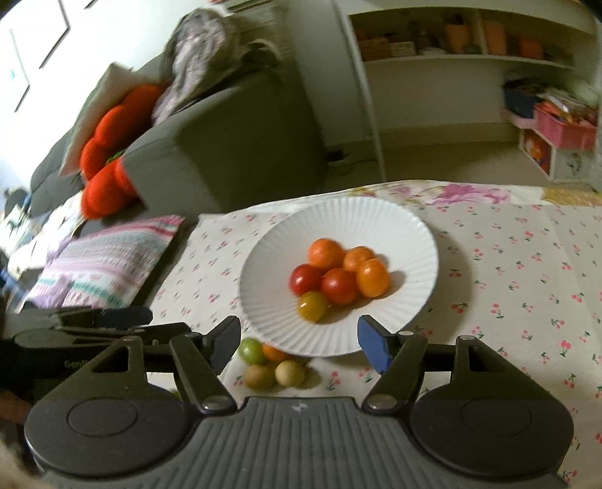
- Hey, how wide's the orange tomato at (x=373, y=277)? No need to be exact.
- 0.03 metres
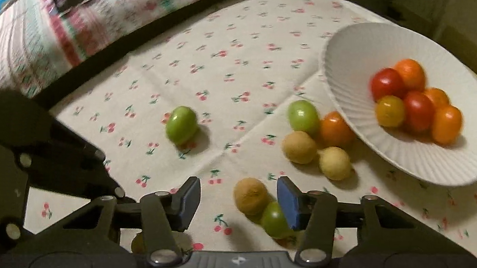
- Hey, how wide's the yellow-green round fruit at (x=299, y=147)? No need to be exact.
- 0.03 metres
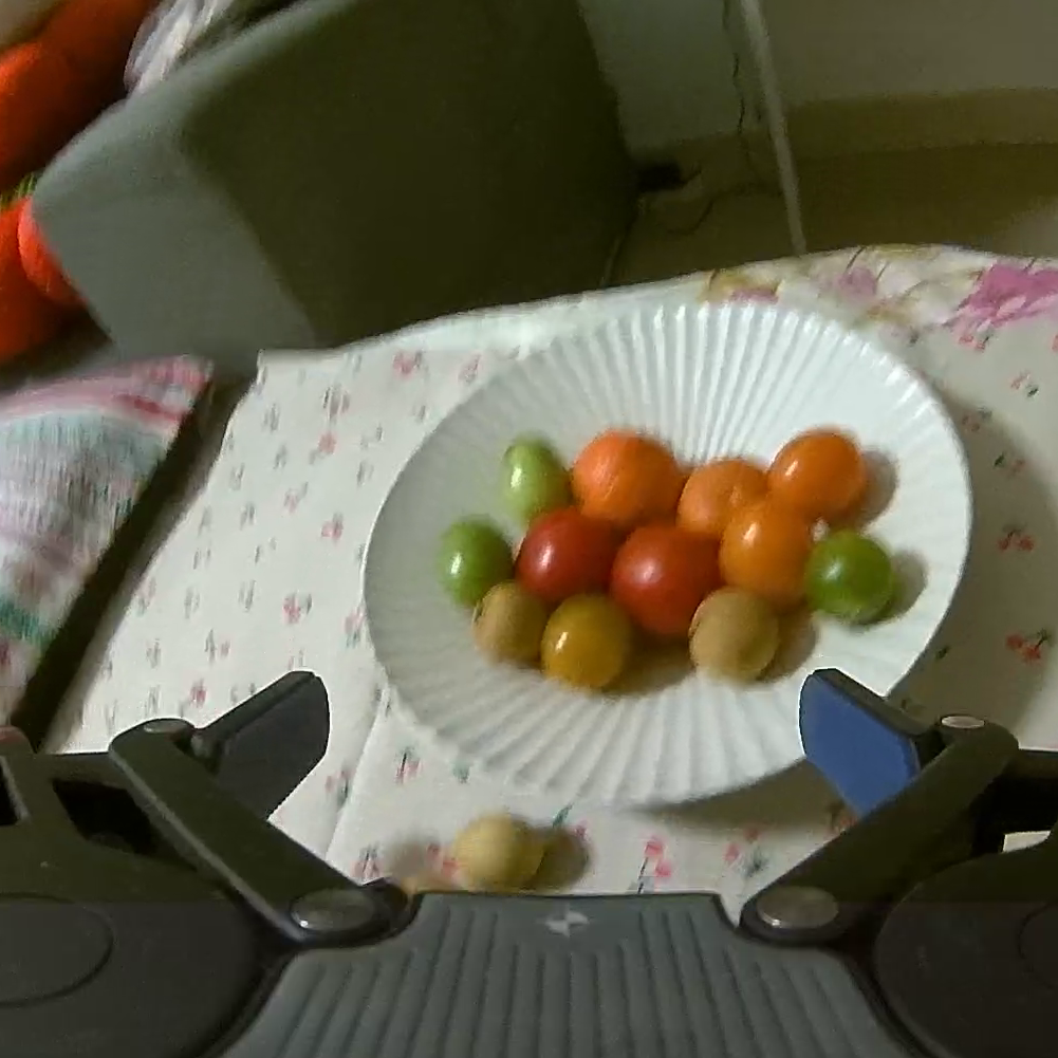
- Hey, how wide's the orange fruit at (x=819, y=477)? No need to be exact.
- 0.03 metres
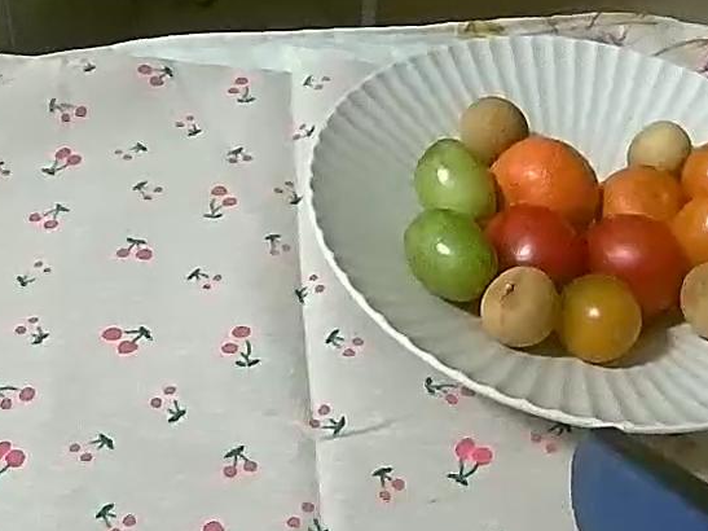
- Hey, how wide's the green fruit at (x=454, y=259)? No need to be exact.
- 0.03 metres
